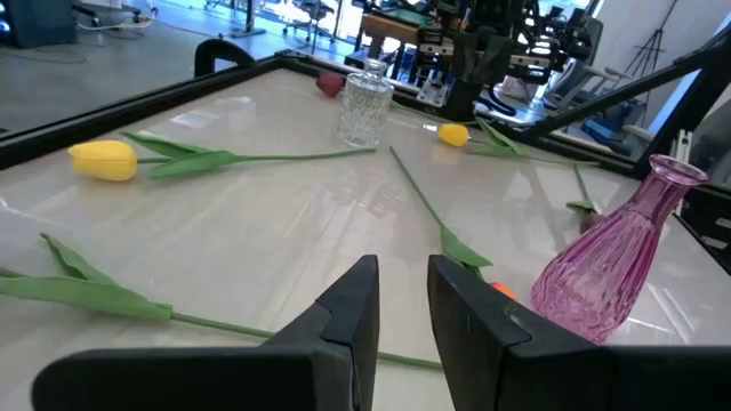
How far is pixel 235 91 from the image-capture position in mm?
582

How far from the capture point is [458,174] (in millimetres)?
524

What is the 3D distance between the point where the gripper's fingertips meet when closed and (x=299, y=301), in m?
0.173

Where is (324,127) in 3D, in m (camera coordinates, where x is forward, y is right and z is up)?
(0.546, -0.065, 0.121)

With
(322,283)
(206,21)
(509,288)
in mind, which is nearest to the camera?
(322,283)

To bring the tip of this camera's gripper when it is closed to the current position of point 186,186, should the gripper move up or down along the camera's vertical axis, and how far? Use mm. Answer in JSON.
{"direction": "up", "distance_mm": 40}

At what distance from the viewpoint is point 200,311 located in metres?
0.239

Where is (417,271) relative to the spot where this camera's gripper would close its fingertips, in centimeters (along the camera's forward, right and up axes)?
(21.7, 3.2, -3.6)

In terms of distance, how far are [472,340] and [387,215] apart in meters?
0.319

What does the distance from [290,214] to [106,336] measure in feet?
0.572

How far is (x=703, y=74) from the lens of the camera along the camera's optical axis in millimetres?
598

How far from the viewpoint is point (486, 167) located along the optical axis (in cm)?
57.1

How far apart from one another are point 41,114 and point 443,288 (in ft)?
9.325

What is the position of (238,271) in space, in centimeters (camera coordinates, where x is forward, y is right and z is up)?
(27.6, -9.8, -4.6)

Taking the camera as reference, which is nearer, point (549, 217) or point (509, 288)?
point (509, 288)

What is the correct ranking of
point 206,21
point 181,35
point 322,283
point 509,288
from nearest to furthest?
point 322,283
point 509,288
point 181,35
point 206,21

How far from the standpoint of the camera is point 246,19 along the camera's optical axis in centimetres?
476.3

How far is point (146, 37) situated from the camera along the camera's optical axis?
12.387 ft

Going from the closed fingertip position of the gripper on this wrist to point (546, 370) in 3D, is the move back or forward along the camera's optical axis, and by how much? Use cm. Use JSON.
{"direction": "back", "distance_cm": 6.3}

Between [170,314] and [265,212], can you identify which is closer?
[170,314]

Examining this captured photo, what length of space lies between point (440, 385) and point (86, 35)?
14.710 ft

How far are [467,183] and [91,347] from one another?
0.433 metres

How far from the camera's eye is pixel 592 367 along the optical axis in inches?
1.51

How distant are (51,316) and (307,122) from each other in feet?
1.304

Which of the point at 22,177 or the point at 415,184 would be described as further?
the point at 415,184

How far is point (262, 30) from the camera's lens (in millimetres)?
4678

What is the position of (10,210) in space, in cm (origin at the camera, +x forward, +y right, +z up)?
(26.8, -26.2, -0.1)
